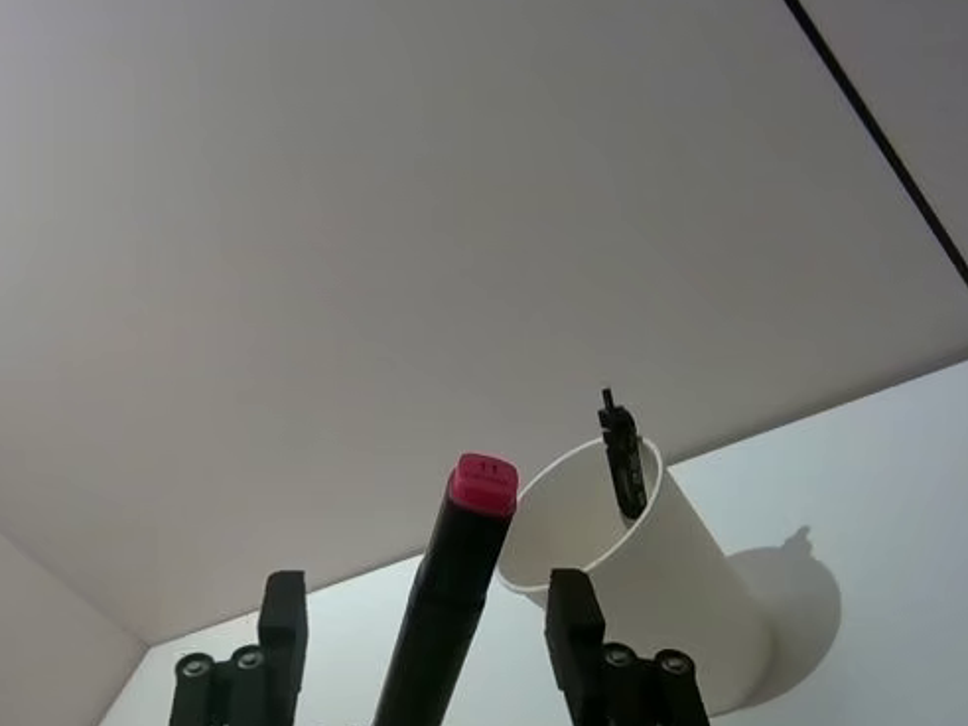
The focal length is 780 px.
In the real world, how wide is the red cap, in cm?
1.3 cm.

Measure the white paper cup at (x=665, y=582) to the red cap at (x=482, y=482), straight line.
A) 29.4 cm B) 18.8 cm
B) 18.8 cm

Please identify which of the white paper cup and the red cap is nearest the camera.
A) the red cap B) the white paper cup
A) the red cap

